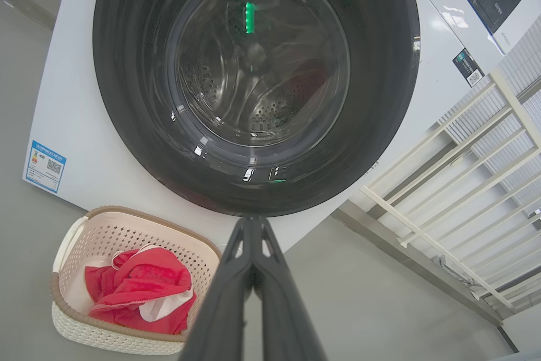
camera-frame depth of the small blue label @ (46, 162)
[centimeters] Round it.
49 centimeters
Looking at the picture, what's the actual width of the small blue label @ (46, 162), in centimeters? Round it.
7 centimeters
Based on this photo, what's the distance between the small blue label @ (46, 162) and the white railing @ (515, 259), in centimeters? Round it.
278 centimeters
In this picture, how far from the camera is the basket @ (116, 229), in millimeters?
494 millimeters
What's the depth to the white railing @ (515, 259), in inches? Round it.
71 inches
